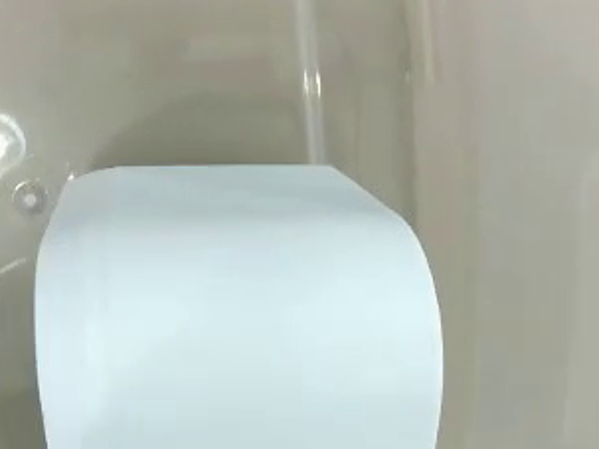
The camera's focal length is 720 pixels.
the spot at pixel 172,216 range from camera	3.4 in.
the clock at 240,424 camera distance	3.0 in.
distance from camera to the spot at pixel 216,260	3.2 in.
